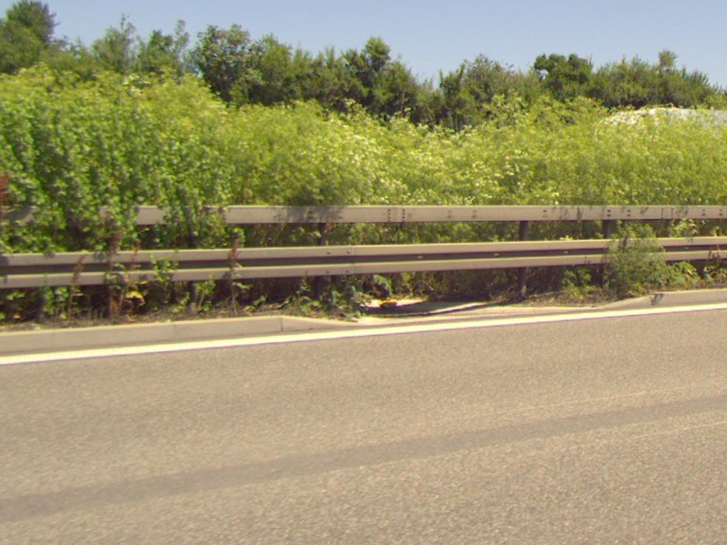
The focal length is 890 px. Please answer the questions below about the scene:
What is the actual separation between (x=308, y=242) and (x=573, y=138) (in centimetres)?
411

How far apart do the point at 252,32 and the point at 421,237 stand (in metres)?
26.7

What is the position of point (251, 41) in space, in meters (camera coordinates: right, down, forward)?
(-4.29, -8.72, 35.71)

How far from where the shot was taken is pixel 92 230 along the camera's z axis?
9195mm

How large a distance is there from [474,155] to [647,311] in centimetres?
310

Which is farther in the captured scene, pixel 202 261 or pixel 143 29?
pixel 143 29

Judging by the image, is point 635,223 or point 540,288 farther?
point 635,223

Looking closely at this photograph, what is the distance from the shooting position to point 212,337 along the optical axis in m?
8.76

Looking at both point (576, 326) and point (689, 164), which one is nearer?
point (576, 326)

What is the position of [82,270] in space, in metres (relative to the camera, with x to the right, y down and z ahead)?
(-2.58, -0.05, 9.15)

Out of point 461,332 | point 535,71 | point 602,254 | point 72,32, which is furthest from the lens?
point 535,71

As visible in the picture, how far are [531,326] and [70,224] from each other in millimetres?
4524

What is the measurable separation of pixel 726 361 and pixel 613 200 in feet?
15.2

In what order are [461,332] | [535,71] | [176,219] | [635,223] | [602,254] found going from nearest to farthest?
[461,332]
[176,219]
[602,254]
[635,223]
[535,71]

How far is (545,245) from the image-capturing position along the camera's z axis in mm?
11032

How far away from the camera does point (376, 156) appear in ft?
36.1

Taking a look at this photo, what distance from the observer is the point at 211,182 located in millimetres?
9513

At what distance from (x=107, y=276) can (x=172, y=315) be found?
75 centimetres

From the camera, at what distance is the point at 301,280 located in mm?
11044

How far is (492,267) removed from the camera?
1141cm

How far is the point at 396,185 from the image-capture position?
37.2 feet

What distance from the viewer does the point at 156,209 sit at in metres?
9.52

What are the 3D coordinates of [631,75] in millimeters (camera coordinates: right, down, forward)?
(13142, -9283, 41793)
